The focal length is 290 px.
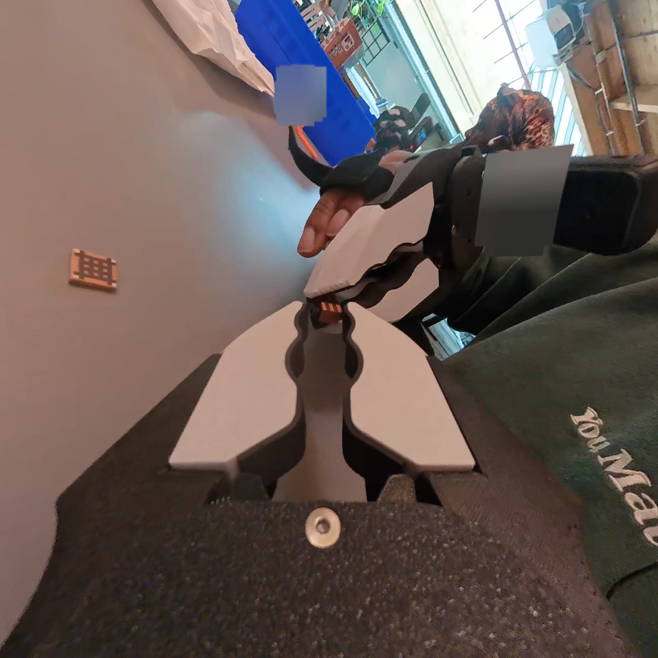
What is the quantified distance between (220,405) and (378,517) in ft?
0.151

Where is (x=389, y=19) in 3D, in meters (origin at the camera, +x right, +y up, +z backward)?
(0.968, 4.914, -4.608)

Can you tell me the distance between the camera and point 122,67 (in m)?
0.209

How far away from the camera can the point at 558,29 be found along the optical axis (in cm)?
308.6

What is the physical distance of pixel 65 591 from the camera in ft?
0.146

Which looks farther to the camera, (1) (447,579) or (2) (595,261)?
(2) (595,261)

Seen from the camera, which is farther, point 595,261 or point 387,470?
point 595,261

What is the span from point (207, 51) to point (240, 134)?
3.28 inches

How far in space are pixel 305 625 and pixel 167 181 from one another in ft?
0.745

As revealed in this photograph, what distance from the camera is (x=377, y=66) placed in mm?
4757

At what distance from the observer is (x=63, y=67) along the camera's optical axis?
16.6 cm

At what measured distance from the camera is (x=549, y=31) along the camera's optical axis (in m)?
3.147

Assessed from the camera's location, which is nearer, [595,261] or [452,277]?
[452,277]

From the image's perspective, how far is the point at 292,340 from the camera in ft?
0.330

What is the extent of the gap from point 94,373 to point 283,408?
0.278 feet

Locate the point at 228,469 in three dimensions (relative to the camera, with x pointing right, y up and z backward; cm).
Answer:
(-2.1, -3.0, -6.2)

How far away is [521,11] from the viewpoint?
3847 mm

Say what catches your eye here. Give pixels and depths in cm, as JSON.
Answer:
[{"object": "grey table", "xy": [130, 167], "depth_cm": 17.2}, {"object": "blue bin", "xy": [340, 108], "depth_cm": 52.2}, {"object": "dark grid", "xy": [93, 270], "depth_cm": 12.5}]
